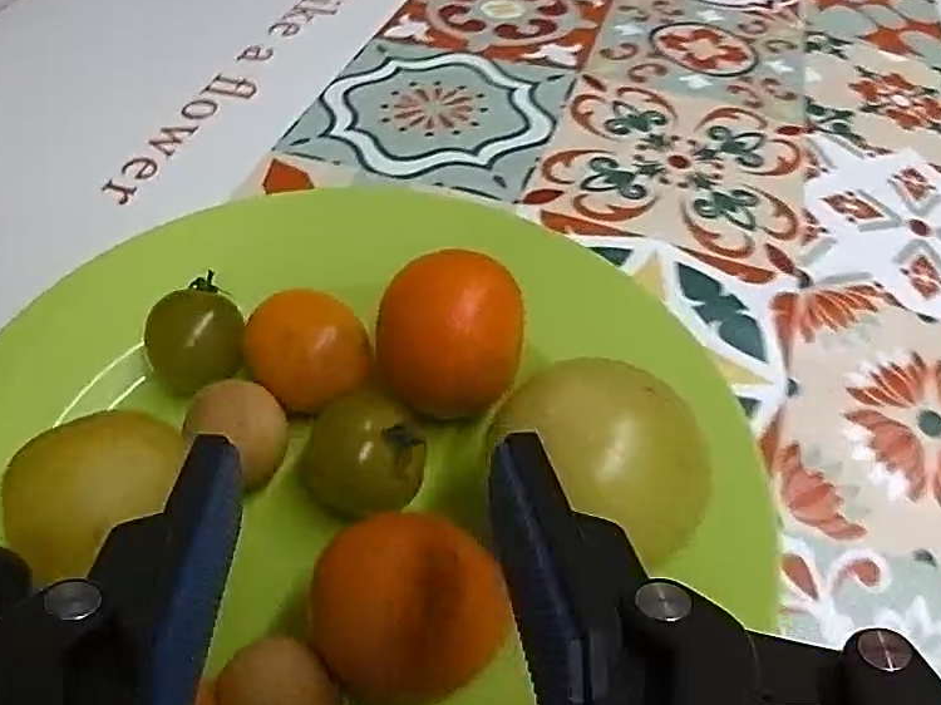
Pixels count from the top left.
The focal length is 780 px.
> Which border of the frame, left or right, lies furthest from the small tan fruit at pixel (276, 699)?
right
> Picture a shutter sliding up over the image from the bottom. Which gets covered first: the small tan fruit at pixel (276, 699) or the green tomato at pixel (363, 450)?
the small tan fruit
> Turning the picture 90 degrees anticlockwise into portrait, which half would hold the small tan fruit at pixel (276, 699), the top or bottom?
bottom
